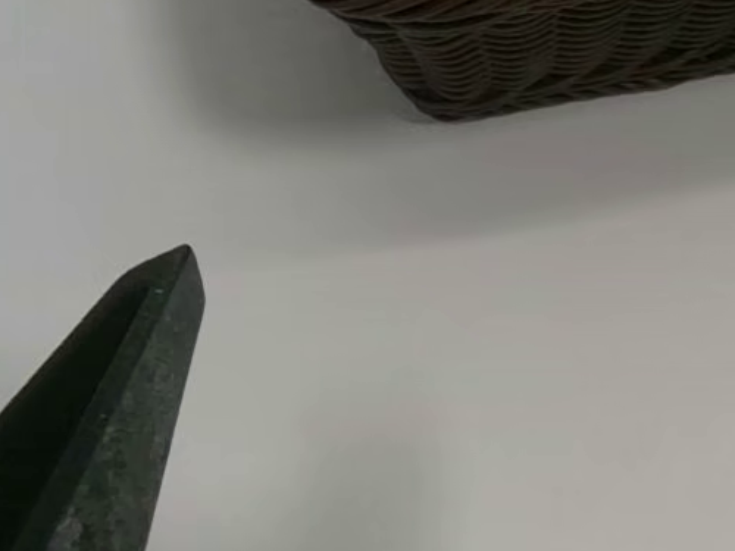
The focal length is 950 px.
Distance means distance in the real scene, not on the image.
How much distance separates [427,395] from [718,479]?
0.09 m

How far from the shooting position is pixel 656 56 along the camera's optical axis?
32.8 centimetres

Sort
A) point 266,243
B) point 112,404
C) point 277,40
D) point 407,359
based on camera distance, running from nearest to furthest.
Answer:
point 112,404 → point 407,359 → point 266,243 → point 277,40

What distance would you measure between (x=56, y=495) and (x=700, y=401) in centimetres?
23.8

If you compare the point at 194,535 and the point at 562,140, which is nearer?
the point at 194,535

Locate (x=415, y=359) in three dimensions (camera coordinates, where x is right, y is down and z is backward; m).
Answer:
(0.016, 0.027, -0.302)

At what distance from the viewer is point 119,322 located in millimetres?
106

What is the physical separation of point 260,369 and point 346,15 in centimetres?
11.7

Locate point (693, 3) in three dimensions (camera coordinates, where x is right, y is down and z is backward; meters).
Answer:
(0.101, -0.084, -0.286)

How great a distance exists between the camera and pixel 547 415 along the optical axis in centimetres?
28.7

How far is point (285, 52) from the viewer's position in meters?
0.37

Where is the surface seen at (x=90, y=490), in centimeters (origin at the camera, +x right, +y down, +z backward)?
(-2.4, 1.9, -8.5)

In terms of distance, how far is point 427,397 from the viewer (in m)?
0.29

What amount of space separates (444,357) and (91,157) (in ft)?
0.51

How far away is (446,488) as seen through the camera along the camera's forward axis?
28.0cm

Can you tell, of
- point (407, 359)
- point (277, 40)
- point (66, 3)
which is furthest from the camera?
point (66, 3)

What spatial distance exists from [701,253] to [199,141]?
184 mm

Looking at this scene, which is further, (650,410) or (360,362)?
(360,362)

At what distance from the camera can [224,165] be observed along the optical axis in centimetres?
35.1

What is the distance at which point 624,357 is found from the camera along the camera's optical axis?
0.29 metres

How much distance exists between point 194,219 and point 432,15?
0.13 meters

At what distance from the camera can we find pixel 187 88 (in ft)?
1.22
